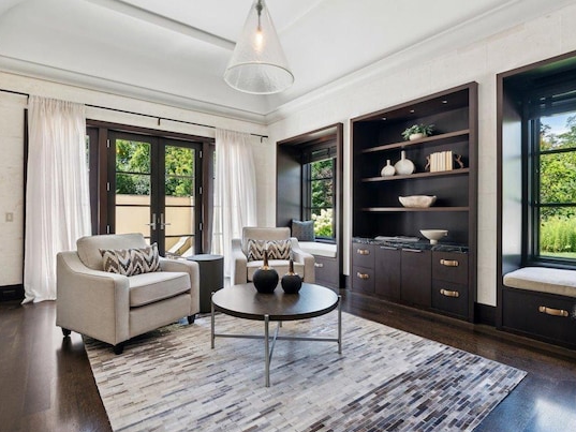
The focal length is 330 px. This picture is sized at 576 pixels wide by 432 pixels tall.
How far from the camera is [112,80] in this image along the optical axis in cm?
440

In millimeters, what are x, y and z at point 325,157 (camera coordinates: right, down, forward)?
(647, -1017, 5719)

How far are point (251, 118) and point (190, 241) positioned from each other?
8.05 feet

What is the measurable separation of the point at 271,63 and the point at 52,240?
3.56 metres

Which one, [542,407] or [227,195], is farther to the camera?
[227,195]

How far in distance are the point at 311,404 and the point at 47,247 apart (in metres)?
3.80

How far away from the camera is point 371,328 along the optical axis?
3128mm

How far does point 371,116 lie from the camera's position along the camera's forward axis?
14.1 ft

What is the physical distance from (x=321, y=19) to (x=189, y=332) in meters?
3.68

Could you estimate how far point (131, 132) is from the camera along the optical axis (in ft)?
15.9

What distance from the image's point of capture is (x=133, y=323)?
8.66ft

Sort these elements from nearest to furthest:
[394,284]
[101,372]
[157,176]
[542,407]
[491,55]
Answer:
1. [542,407]
2. [101,372]
3. [491,55]
4. [394,284]
5. [157,176]

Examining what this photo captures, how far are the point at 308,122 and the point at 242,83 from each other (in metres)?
2.72

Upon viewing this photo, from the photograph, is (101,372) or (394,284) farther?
(394,284)

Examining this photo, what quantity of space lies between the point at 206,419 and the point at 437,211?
3380 mm

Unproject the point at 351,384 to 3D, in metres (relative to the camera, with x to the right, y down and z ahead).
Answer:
(0.40, 1.06, 2.12)

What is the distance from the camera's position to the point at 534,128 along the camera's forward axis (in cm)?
342

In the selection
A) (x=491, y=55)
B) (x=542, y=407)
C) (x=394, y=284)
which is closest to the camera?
(x=542, y=407)

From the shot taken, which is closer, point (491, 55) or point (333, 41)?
point (491, 55)

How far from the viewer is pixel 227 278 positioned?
543 cm

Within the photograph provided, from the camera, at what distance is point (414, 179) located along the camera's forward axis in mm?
4343

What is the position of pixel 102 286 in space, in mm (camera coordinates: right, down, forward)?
(-1424, 542, 2553)

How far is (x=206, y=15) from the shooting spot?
12.4 feet
